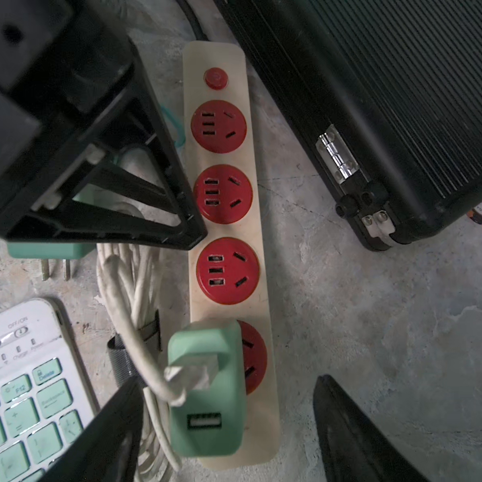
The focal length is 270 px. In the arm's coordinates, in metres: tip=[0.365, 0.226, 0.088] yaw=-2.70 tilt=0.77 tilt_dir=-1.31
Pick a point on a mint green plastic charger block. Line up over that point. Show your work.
Mint green plastic charger block: at (209, 420)
Where the gripper would land: (224, 392)
Error right in the image ≈ -0.005 m
Error up in the image ≈ -0.009 m
Image right, in the arm's axes = (cos(yaw), sin(yaw)) = (cos(-2.70), sin(-2.70)) = (-0.904, -0.427)
Image up, in the arm's axes = (-sin(yaw), cos(yaw)) = (0.427, -0.904)
Move = error right × image right + error up × image up = -0.005 × (-0.904, -0.427) + (-0.009) × (0.427, -0.904) = (0.001, 0.010) m
Target = tip + move = (0.365, 0.226) + (0.001, 0.010) = (0.366, 0.236) m
Length of the move = √(0.001² + 0.010²) = 0.010 m
Lined up already (within 0.02 m)? 0.010 < 0.02, so yes
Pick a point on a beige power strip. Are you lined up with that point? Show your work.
Beige power strip: at (203, 54)
Where the gripper would land: (224, 392)
Error right in the image ≈ -0.007 m
Error up in the image ≈ 0.195 m
Image right, in the arm's axes = (cos(yaw), sin(yaw)) = (cos(-2.70), sin(-2.70)) = (-0.904, -0.427)
Image up, in the arm's axes = (-sin(yaw), cos(yaw)) = (0.427, -0.904)
Move = error right × image right + error up × image up = -0.007 × (-0.904, -0.427) + 0.195 × (0.427, -0.904) = (0.090, -0.173) m
Target = tip + move = (0.365, 0.226) + (0.090, -0.173) = (0.455, 0.053) m
Length of the move = √(0.090² + (-0.173)²) = 0.195 m
Lined up (within 0.02 m)? 0.195 ≥ 0.02, so no
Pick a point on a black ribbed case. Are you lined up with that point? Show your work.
Black ribbed case: at (428, 96)
Where the gripper would land: (224, 392)
Error right in the image ≈ 0.132 m
Error up in the image ≈ 0.151 m
Image right, in the arm's axes = (cos(yaw), sin(yaw)) = (cos(-2.70), sin(-2.70)) = (-0.904, -0.427)
Image up, in the arm's axes = (-sin(yaw), cos(yaw)) = (0.427, -0.904)
Move = error right × image right + error up × image up = 0.132 × (-0.904, -0.427) + 0.151 × (0.427, -0.904) = (-0.055, -0.193) m
Target = tip + move = (0.365, 0.226) + (-0.055, -0.193) = (0.310, 0.033) m
Length of the move = √((-0.055)² + (-0.193)²) = 0.201 m
Lined up (within 0.02 m)? 0.201 ≥ 0.02, so no
